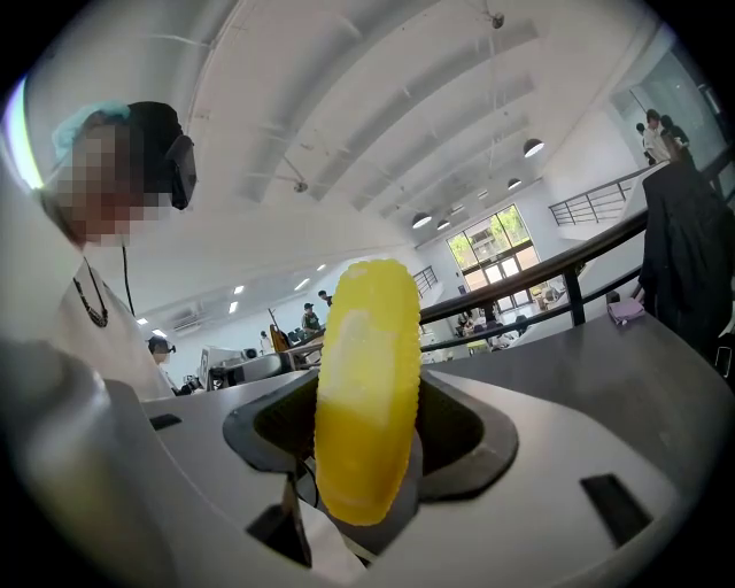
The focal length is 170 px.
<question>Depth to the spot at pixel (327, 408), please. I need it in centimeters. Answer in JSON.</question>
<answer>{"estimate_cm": 7.1}</answer>
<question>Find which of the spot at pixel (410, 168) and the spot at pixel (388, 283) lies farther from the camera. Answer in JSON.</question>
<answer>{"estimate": "spot at pixel (410, 168)"}</answer>
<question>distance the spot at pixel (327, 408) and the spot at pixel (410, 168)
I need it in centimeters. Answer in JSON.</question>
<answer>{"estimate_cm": 396.9}</answer>
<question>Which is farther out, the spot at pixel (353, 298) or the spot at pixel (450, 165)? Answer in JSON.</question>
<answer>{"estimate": "spot at pixel (450, 165)"}</answer>
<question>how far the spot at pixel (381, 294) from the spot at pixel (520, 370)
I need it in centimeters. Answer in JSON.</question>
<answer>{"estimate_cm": 67.3}</answer>
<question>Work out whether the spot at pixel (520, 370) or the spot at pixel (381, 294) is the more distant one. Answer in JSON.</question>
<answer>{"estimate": "spot at pixel (520, 370)"}</answer>
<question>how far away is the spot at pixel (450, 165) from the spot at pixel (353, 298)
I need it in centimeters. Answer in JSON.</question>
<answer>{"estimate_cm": 466.5}</answer>
